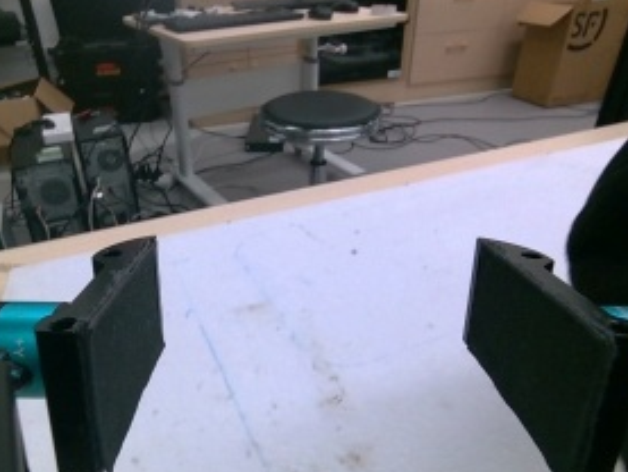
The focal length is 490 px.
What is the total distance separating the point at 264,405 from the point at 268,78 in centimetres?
178.4

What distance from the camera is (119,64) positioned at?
2.37 metres

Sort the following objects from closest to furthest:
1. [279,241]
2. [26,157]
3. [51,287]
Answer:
1. [51,287]
2. [279,241]
3. [26,157]

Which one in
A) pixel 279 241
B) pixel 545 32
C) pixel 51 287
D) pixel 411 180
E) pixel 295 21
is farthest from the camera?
pixel 545 32

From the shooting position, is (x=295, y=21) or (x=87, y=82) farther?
(x=87, y=82)

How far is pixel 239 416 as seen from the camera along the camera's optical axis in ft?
0.86

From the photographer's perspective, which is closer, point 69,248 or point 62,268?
point 62,268

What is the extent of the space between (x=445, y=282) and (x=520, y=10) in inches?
122.43

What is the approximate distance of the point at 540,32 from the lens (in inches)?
113.81

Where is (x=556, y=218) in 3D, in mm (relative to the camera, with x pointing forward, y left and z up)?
(478, -223, 15)

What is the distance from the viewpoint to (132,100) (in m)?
2.47

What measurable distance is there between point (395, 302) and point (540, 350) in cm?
27.4

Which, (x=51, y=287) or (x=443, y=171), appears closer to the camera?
(x=51, y=287)

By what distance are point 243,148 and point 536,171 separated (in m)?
1.80

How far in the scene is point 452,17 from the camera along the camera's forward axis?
9.291 ft

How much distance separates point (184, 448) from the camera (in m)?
0.24

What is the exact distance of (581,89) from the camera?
9.706 ft

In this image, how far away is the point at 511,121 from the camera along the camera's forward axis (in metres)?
2.69

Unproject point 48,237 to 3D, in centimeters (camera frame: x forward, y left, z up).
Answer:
(131.1, 74.5, -0.3)

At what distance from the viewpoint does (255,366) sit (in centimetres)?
29.4

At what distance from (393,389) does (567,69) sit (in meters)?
3.08

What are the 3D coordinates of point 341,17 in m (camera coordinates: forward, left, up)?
(1.620, -0.085, 0.710)

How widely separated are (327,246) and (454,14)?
9.237 feet
